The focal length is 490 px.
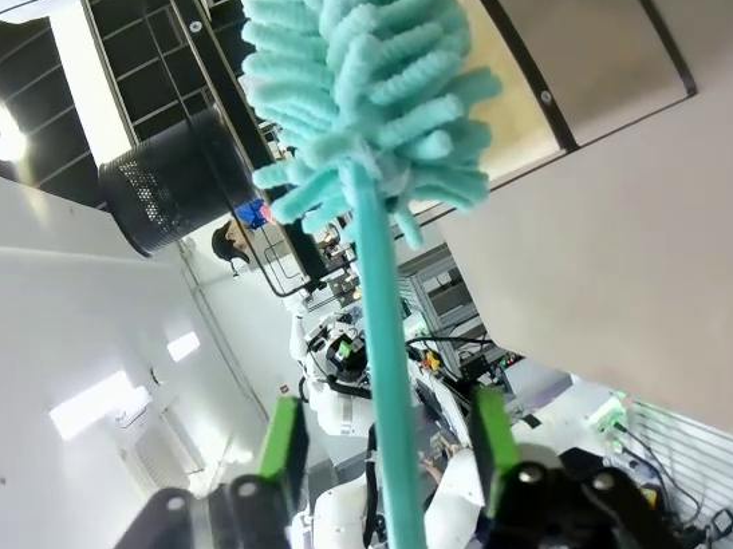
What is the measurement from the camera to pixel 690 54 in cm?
29.1

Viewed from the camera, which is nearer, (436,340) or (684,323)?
(684,323)

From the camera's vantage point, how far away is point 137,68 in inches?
207.50

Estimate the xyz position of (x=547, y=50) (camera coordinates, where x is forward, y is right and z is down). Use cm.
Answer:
(45.9, 19.6, -24.4)

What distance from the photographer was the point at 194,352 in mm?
4788

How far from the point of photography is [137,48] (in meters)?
5.20

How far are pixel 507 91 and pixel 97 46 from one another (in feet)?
21.78

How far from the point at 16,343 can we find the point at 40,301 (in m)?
0.47

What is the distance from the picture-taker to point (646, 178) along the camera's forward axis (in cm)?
41.7

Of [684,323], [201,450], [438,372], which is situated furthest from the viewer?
[201,450]

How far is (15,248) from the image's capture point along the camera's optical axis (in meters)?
2.27

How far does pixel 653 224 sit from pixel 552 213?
0.20m

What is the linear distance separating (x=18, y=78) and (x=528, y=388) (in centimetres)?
680.5

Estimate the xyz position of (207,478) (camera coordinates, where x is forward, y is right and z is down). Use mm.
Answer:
(3428, -1258, 1609)

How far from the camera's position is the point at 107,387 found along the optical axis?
268.0 cm

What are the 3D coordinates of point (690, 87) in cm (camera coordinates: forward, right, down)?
(30.9, 26.3, -15.3)

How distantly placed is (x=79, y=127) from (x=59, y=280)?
3495 millimetres

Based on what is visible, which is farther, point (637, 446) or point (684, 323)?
point (637, 446)

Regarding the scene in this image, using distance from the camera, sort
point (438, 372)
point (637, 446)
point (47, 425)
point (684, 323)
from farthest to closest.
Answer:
1. point (438, 372)
2. point (47, 425)
3. point (637, 446)
4. point (684, 323)

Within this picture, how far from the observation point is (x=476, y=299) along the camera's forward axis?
110.3 centimetres

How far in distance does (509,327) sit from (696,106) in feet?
2.33

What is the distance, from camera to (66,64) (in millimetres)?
4983
